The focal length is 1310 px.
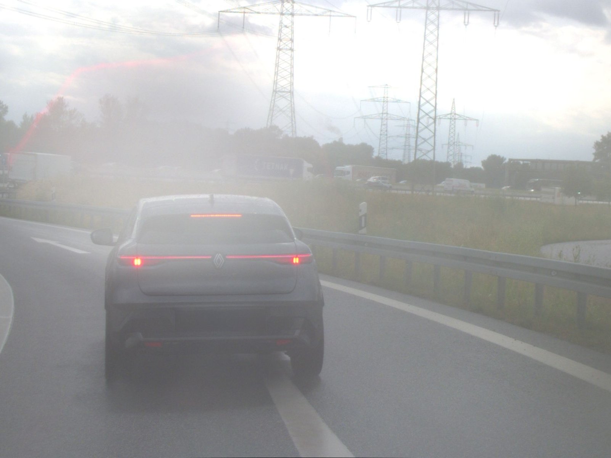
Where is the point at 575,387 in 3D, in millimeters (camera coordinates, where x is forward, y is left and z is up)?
(10461, -2153, -1258)

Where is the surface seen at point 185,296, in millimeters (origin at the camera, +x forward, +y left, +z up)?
(9515, 874, -492)

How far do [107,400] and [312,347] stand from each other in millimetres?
1542

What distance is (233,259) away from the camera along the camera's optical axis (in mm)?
9571

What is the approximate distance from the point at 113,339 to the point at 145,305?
336 mm

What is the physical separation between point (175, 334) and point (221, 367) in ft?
1.35

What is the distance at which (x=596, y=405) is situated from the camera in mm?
9628

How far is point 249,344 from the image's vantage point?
9535 mm

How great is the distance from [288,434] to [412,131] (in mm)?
14071

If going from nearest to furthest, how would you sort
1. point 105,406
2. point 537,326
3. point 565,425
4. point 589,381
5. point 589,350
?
point 565,425 → point 105,406 → point 589,381 → point 589,350 → point 537,326

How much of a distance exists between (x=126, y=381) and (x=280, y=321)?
3.93 feet

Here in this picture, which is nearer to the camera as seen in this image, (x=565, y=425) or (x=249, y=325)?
(x=565, y=425)

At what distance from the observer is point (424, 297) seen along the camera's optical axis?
1911 cm

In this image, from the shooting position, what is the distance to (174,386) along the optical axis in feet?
31.1

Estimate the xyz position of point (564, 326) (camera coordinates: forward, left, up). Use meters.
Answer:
(15.10, -2.99, -1.12)

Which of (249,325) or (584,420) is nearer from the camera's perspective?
(584,420)

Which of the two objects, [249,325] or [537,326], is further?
[537,326]

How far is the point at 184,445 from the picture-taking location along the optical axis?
788cm

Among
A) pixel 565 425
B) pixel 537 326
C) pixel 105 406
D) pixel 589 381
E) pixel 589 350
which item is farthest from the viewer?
pixel 537 326

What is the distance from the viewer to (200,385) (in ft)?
31.0

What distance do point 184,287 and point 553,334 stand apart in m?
6.09

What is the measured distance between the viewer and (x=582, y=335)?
1394cm

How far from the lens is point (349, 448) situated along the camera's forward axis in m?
7.84
